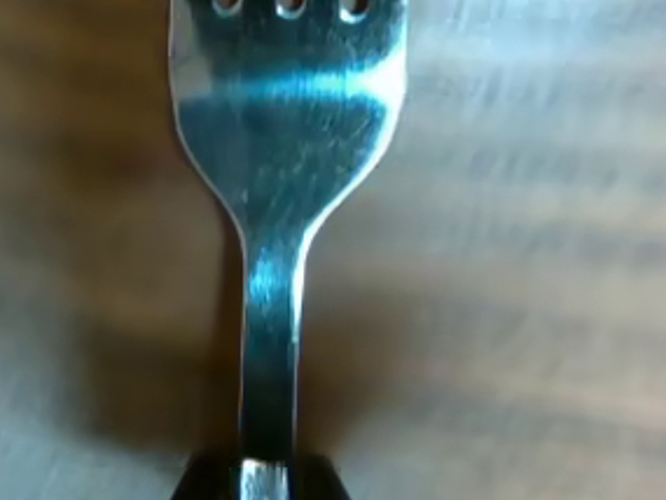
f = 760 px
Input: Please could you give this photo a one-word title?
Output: Fork
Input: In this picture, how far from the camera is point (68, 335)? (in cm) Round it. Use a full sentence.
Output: The distance between the camera and point (68, 335) comes out to 9 centimeters.
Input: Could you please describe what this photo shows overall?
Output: A shiny metal fork is seen close up, with its handle pointing toward the bottom of the photo and its tines cut off at the top. Behind it is a blurry brown and greyish surface that looks like wood, with soft shadows on it. Something dark is partly visible at the bottom edge, around the handle.
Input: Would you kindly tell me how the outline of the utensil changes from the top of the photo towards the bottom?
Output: Wide, tapering to a narrow handle
